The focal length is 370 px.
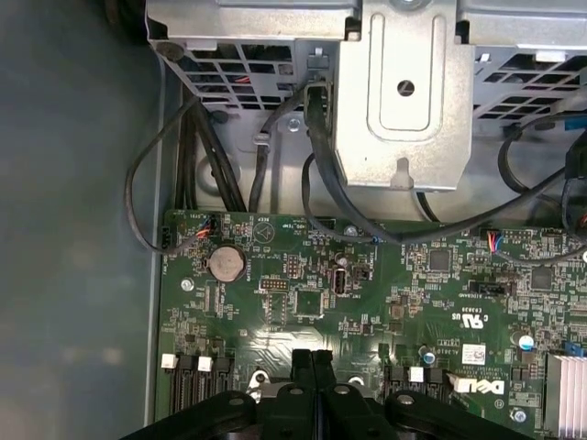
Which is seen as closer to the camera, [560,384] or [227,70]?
[227,70]

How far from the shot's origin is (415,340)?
210 mm

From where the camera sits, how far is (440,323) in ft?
0.686

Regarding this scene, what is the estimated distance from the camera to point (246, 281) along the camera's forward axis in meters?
0.215

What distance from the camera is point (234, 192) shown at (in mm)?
226

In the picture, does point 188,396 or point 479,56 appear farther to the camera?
point 188,396

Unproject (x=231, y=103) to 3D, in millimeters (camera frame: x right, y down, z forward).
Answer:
(-35, -70, 211)

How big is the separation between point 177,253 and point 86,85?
0.346 ft

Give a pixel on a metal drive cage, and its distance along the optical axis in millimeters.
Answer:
(404,92), 130 millimeters

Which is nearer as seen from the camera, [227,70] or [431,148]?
[431,148]

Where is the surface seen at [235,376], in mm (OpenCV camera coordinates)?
(-33, 90, 214)

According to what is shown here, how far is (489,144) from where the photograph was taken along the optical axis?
22.3cm

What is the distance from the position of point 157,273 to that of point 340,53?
15.7 cm

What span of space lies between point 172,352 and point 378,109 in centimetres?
17.7

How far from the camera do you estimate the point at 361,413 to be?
0.096 metres

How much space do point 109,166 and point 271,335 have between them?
0.414 feet

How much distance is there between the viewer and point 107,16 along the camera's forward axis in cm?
14.8

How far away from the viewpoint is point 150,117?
198mm
